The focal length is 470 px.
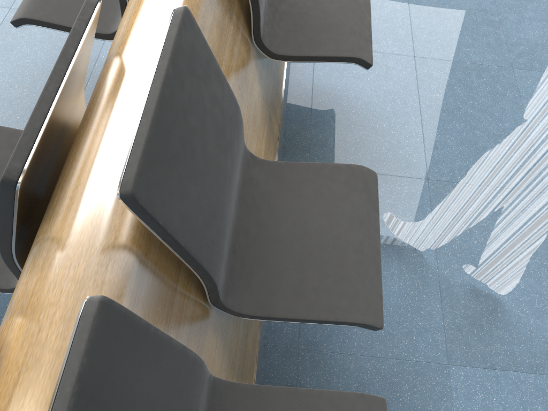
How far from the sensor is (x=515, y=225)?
4.61ft

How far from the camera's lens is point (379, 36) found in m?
2.38

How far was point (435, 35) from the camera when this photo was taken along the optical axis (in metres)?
2.42

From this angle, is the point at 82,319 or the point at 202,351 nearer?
the point at 82,319

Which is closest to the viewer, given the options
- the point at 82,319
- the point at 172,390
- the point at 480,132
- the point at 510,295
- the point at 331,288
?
the point at 82,319

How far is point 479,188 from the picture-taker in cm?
138

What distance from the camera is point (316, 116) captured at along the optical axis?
81.4 inches

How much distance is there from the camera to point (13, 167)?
761 mm

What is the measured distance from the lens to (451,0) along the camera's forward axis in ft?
8.50

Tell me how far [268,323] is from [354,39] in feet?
3.46

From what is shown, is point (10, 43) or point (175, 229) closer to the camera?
point (175, 229)

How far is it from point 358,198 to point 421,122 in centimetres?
91

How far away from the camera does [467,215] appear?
149 cm

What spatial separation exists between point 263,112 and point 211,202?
79 cm

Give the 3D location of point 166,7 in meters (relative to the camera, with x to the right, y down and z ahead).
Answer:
(-0.26, -0.48, 1.16)

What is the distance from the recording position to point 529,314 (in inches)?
65.4

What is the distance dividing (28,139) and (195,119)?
322 mm

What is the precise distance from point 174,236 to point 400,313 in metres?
1.03

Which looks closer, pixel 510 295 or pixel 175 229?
pixel 175 229

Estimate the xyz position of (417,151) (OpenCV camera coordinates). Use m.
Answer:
(0.61, -0.23, 2.01)

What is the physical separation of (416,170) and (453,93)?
0.52 m

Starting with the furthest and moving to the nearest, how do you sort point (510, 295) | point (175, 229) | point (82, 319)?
point (510, 295) > point (175, 229) > point (82, 319)

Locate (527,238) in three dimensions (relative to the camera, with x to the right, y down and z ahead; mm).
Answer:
(756, 100, 1417)
